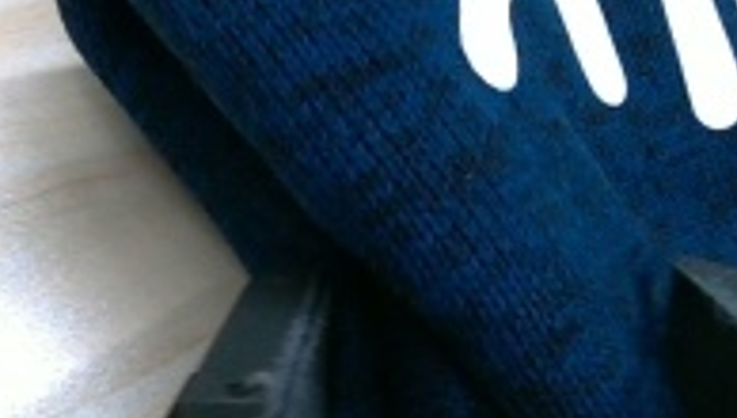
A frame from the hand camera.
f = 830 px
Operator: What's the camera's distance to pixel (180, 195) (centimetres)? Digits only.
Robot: 11.9
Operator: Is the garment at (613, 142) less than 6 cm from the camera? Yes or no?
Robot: No.
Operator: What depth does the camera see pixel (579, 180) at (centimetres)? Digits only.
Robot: 8.5
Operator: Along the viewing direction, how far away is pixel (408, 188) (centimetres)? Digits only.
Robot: 7.3
